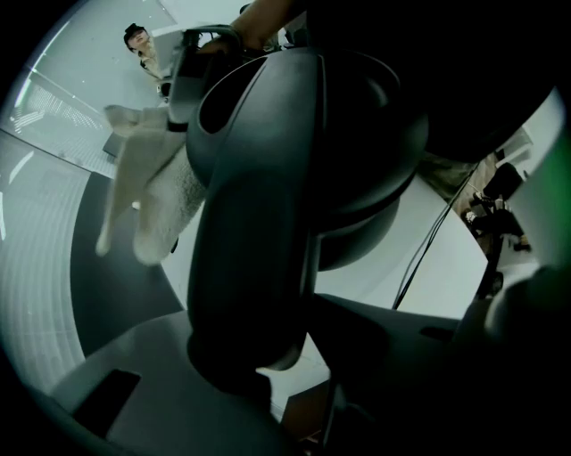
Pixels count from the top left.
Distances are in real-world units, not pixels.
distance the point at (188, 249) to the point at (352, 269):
36 cm
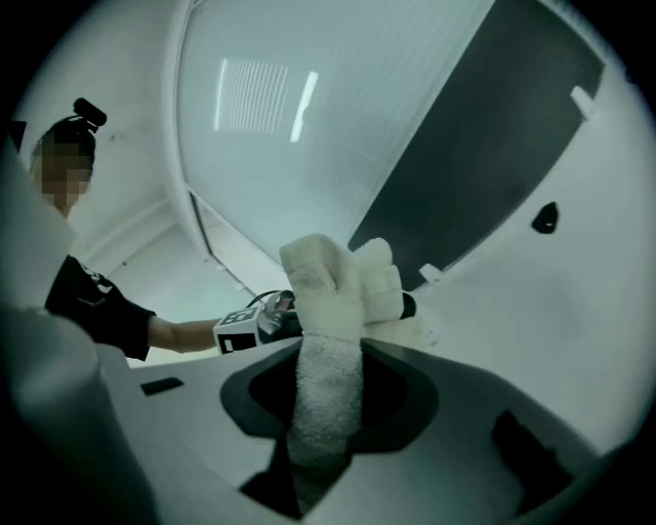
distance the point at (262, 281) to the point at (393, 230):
141 cm
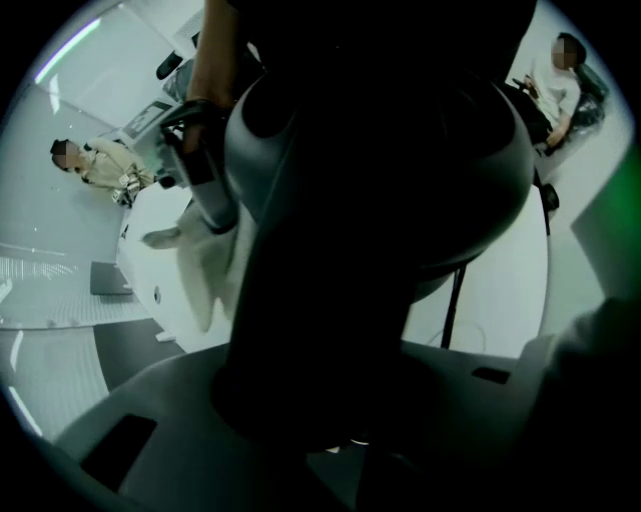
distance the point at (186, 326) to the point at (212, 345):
12 cm
